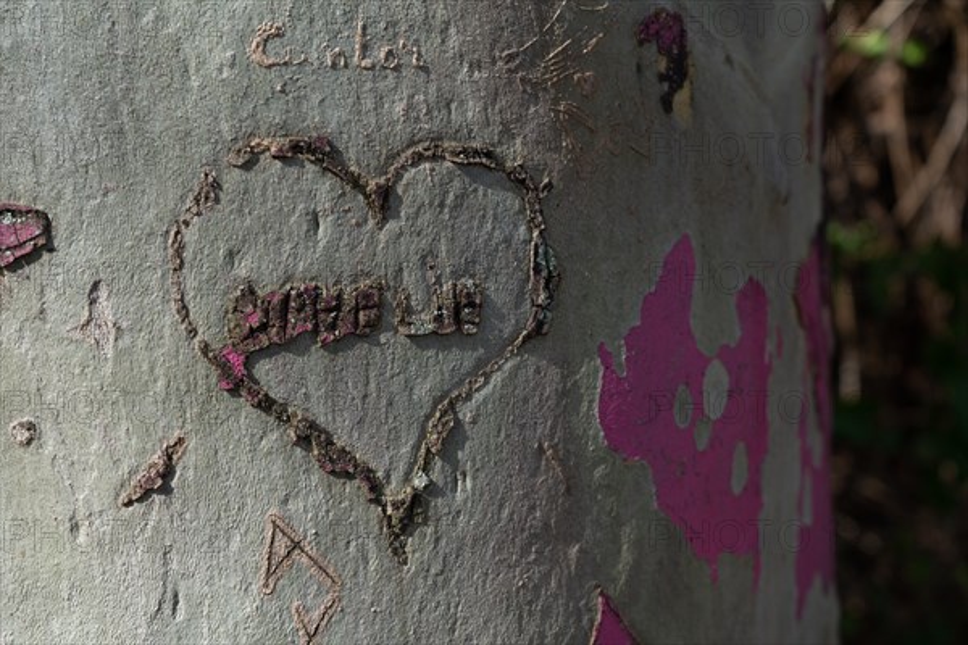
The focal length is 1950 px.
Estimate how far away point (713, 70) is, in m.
1.050
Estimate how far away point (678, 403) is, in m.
1.020
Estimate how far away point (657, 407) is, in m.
1.008
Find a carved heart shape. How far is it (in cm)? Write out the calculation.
Position in the image: (362, 312)
Edge pixels: (300, 447), (436, 144)
Apparent size = sqrt((436 - 300)^2 + (447 - 144)^2) = 332 px
True size ≈ 16.0 cm
Distance from the camera = focal length * true size / apparent size = 1950 * 16.0 / 332 = 94.0 cm
